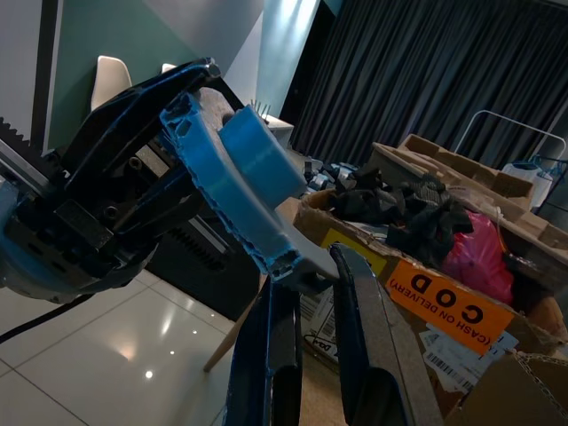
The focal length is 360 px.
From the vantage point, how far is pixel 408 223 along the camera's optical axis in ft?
1.34

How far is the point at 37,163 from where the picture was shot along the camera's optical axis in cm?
12.9

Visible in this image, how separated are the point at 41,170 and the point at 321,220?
31.0cm

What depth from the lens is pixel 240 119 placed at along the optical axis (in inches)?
3.19

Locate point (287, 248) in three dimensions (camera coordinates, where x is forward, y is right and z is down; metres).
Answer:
(0.075, 0.001, 0.009)

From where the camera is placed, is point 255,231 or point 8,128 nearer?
point 255,231

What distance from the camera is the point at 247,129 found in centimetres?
7.9

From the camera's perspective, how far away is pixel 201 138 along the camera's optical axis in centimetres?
7.8

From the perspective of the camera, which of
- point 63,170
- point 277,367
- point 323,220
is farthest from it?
point 323,220

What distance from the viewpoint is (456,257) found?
41.7cm

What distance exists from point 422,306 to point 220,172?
34.6cm

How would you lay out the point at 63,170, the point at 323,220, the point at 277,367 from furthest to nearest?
the point at 323,220 > the point at 63,170 > the point at 277,367

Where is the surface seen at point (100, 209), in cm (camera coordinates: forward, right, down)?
(12.9, -6.7, 0.0)

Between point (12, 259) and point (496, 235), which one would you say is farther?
point (496, 235)

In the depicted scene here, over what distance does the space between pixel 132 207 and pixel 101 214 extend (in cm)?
1.3

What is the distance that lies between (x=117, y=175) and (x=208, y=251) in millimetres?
58

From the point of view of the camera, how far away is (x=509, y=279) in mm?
426

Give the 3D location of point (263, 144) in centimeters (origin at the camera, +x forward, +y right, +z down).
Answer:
(7.7, -0.5, -1.4)

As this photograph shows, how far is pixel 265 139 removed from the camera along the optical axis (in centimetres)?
7.7

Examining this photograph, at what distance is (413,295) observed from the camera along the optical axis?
0.37 meters

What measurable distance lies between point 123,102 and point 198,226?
0.07 meters
